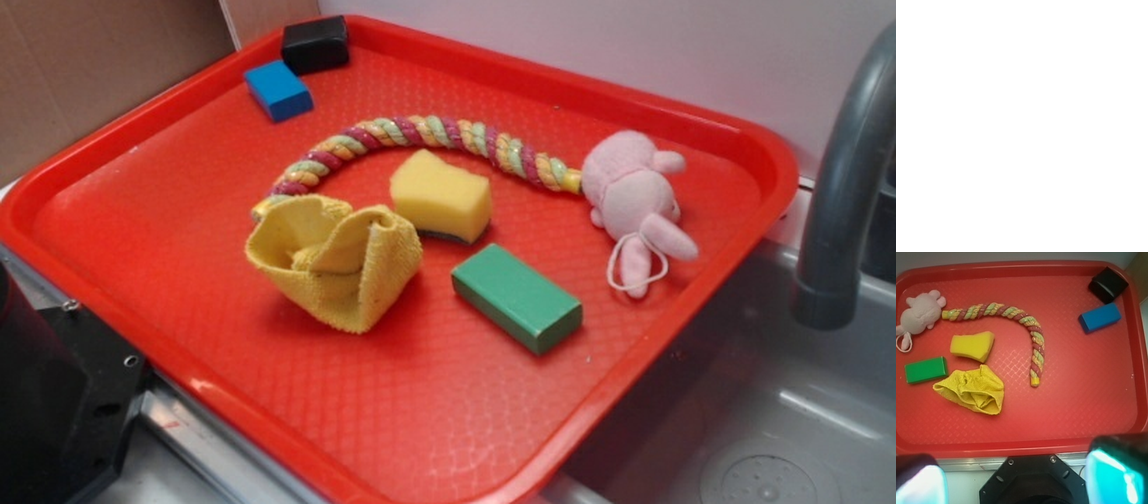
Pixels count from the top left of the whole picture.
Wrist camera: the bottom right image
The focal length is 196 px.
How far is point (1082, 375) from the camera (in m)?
0.30
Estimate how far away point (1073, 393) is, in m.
0.30
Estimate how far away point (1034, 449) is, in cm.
27.6
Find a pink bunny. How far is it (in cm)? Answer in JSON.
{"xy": [920, 311], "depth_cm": 27.0}
